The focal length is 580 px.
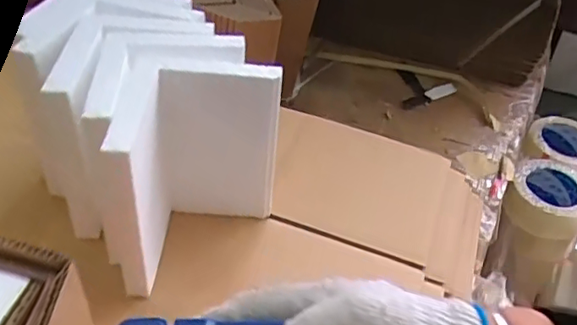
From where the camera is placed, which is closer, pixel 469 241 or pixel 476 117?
pixel 469 241

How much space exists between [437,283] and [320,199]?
9.53 inches

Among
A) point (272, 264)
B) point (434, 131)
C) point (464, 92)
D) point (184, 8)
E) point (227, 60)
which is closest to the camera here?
point (227, 60)

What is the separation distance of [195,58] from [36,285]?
0.228 metres

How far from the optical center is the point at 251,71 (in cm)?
45.8

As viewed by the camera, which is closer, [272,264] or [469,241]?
[272,264]

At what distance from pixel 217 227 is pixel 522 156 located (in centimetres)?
51.8

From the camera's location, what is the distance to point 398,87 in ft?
3.027

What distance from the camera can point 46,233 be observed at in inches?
22.59

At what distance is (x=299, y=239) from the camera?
0.566 meters

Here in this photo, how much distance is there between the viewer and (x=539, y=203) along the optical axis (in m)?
0.793

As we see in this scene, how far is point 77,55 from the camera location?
0.455 m

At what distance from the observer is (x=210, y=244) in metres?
0.563

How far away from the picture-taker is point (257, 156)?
1.648 ft

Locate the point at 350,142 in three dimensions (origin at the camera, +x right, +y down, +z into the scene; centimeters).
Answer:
(7.5, -2.4, 69.5)

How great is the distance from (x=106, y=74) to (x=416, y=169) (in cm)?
38.5

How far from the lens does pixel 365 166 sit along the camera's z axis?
706mm

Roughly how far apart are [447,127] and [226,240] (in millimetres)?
441

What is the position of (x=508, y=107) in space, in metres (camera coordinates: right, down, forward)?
(0.351, -0.087, 0.920)

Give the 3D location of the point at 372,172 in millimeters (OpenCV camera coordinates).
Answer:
(103, 12, 708)

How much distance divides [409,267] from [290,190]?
251mm

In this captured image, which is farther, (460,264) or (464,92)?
(464,92)

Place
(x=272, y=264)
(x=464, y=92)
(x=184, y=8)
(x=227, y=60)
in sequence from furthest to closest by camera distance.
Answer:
(x=464, y=92) > (x=272, y=264) > (x=184, y=8) > (x=227, y=60)
